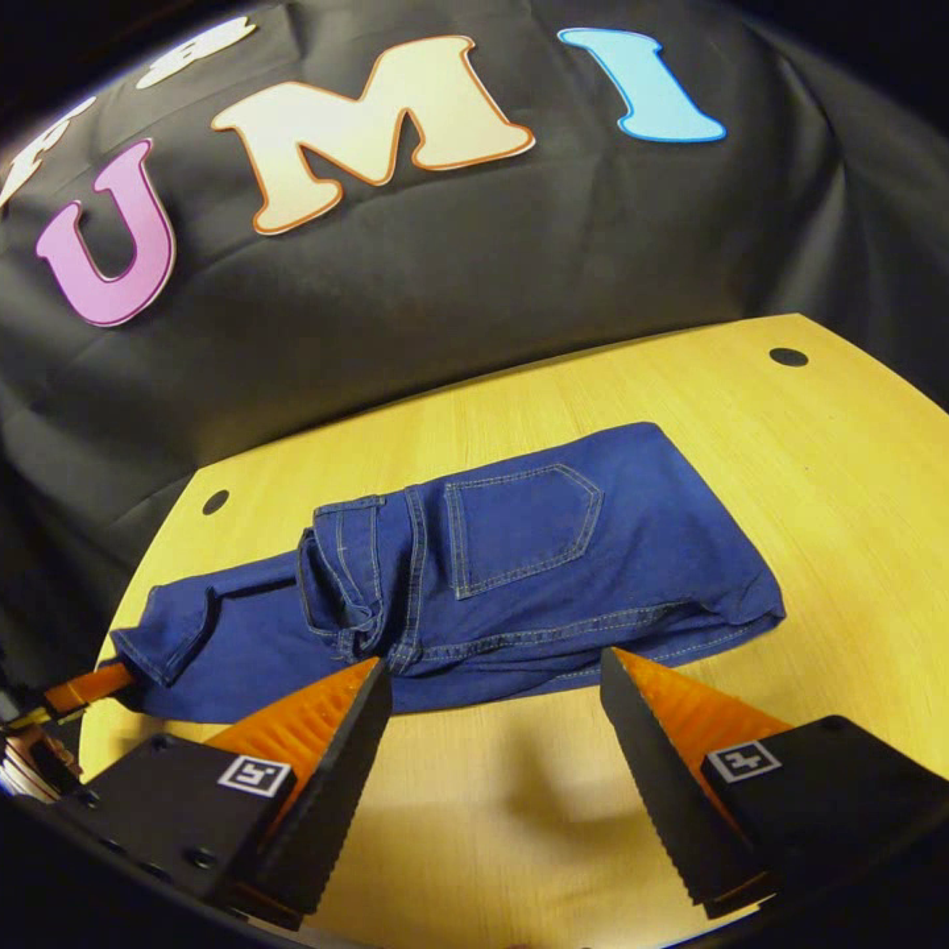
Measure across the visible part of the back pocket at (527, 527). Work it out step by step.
Physical span: about 12.0 cm
Endpoints: (450, 542), (597, 515)
Span in the image = sqrt((597 - 450)^2 + (542 - 515)^2) = 149 px
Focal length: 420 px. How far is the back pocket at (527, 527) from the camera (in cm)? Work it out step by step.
Depth = focal length * physical span / span in the image = 420 * 12.0 / 149 = 33.8 cm
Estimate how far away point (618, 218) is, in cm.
43.7
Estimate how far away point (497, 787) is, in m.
0.191
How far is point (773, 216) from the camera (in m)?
0.415
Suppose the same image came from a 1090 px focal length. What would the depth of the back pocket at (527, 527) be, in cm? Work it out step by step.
Depth = focal length * physical span / span in the image = 1090 * 12.0 / 149 = 87.8 cm
